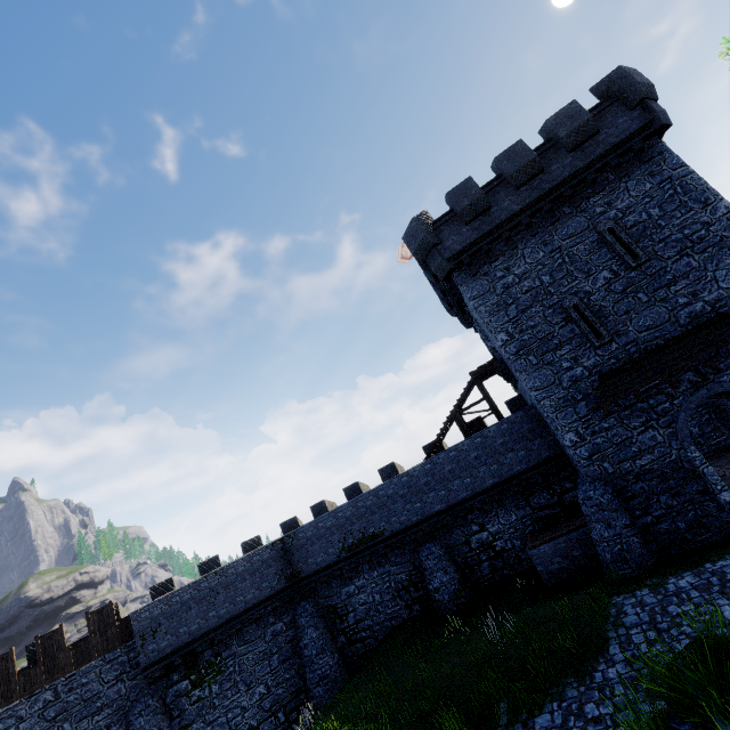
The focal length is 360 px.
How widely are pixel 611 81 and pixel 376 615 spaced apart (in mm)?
27909

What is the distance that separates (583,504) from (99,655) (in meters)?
23.6

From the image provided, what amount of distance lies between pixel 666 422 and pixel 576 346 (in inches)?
162

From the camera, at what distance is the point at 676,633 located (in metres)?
8.93

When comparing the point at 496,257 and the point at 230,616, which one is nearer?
the point at 496,257

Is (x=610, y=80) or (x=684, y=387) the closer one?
(x=684, y=387)

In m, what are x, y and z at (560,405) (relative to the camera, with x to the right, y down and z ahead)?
(8.03, 1.66, 14.98)

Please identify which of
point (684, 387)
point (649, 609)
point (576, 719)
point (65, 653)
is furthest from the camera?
point (65, 653)

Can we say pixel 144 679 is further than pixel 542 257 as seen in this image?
Yes

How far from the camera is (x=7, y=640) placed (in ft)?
247

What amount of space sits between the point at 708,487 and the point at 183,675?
24652 millimetres

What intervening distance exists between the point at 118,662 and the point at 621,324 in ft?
91.7

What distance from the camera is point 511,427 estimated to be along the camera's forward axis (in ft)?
60.3

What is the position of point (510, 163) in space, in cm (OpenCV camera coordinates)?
(651, -901, 1634)

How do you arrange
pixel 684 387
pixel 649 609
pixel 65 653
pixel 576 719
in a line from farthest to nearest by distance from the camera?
1. pixel 65 653
2. pixel 684 387
3. pixel 649 609
4. pixel 576 719

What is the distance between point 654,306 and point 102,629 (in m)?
29.4

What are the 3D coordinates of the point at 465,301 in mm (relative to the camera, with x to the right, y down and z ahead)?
(5272, -3306, 19062)

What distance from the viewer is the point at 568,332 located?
15.3 m

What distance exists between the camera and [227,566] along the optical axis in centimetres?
2086

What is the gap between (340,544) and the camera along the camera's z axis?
20828 millimetres

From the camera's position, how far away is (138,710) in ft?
56.1

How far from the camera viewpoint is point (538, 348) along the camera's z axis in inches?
615

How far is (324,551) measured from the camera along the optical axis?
21.1 metres
